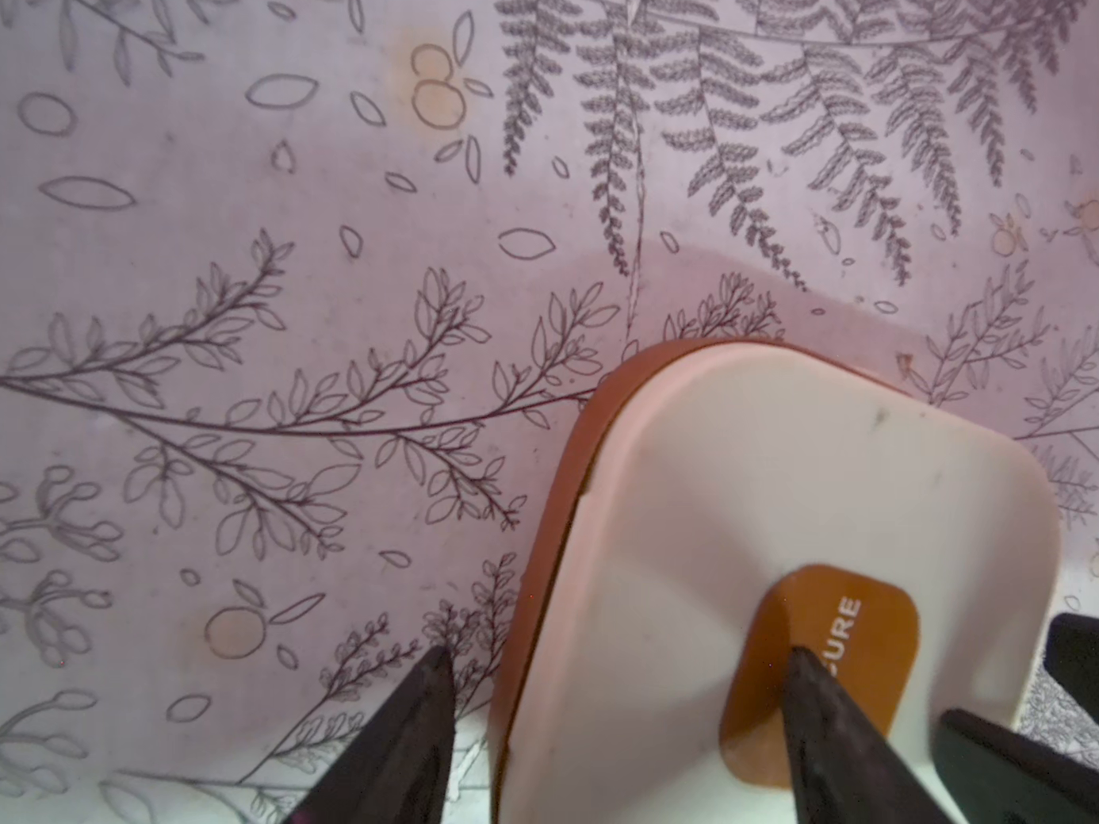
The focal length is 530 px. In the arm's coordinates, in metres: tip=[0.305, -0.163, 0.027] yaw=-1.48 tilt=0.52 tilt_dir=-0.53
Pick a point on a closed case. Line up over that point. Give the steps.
Closed case: pixel (786, 488)
Spot straight below the gripper: (624, 665)
Offset right in the picture ≈ 0.025 m
Offset up in the picture ≈ 0.031 m
Picture right, in the arm's axes = (cos(yaw), sin(yaw)) = (cos(-1.48), sin(-1.48)) = (0.091, -0.996)
Picture up, in the arm's axes = (-sin(yaw), cos(yaw)) = (0.996, 0.091)
Move = offset right × picture right + offset up × picture up = 0.025 × (0.091, -0.996) + 0.031 × (0.996, 0.091) = (0.033, -0.022) m
Target = tip + move = (0.305, -0.163) + (0.033, -0.022) = (0.338, -0.185) m
Distance to move = √(0.033² + (-0.022)²) = 0.040 m
Lined up to begin with (within 0.02 m)? 0.040 ≥ 0.02, so no
